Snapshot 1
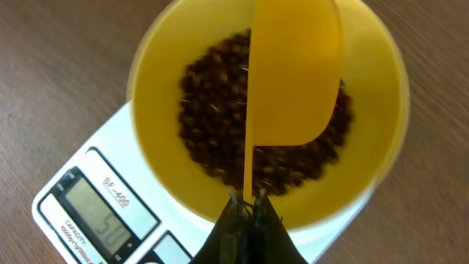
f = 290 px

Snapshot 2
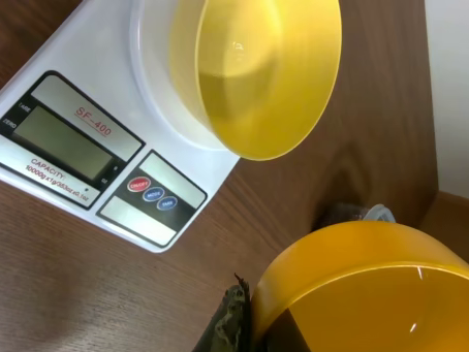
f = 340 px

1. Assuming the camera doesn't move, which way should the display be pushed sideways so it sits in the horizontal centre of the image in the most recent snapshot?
right
